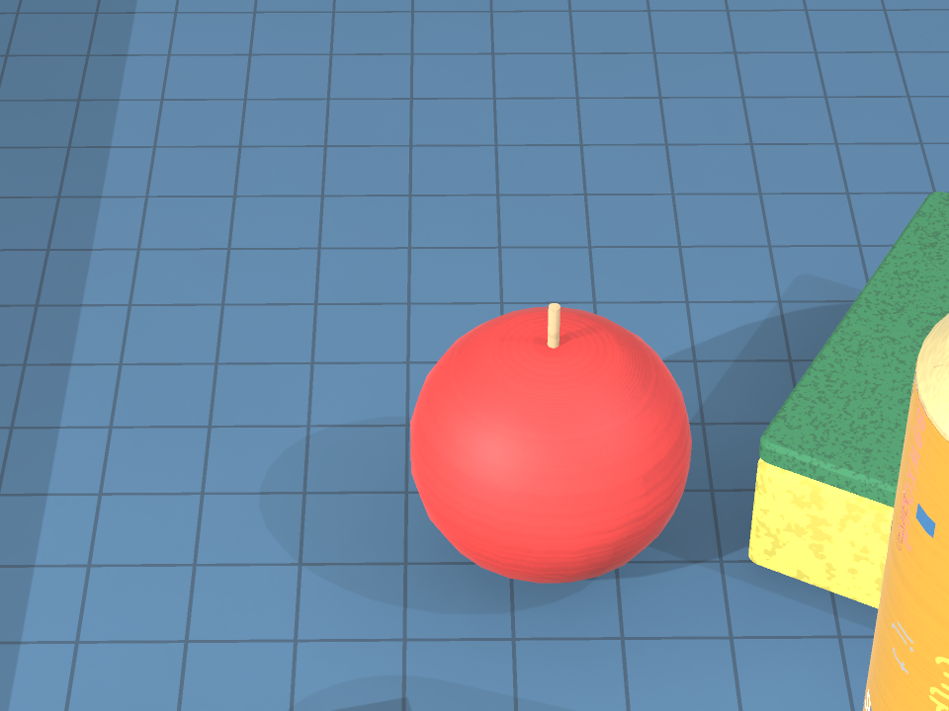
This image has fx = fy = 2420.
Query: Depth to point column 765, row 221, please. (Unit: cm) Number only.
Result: 64.3
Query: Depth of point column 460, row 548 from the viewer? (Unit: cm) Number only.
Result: 52.3
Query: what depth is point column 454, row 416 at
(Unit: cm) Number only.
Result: 50.9
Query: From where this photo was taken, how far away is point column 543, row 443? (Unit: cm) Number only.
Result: 50.0
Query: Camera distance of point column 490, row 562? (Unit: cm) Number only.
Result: 51.8
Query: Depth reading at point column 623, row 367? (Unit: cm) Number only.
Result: 51.1
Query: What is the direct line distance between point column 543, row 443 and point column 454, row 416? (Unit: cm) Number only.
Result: 2.1
